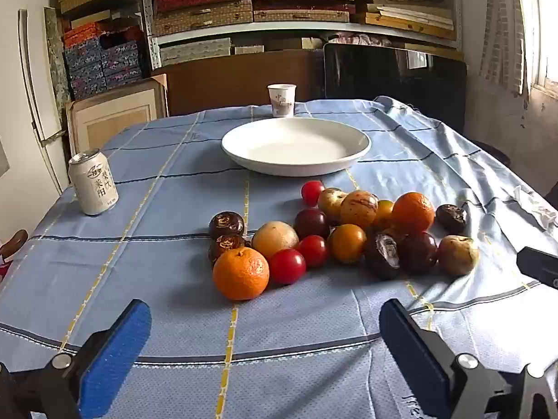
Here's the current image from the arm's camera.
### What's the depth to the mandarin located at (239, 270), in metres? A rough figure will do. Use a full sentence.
The z-distance from the camera to the mandarin located at (239, 270) is 0.22 m.

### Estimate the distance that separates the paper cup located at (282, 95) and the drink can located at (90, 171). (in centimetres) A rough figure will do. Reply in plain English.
Straight-line distance, the paper cup located at (282, 95) to the drink can located at (90, 171): 50 cm.

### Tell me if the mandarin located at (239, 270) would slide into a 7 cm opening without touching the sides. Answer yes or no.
Yes

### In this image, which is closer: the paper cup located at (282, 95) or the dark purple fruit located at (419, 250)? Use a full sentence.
Between the dark purple fruit located at (419, 250) and the paper cup located at (282, 95), the nearer to the camera turns out to be the dark purple fruit.

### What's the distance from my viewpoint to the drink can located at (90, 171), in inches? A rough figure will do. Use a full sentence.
Relative to the camera, the drink can located at (90, 171) sits at a depth of 13 in.

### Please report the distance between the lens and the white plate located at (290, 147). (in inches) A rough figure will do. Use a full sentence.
The estimated depth of the white plate located at (290, 147) from the camera is 20 in.

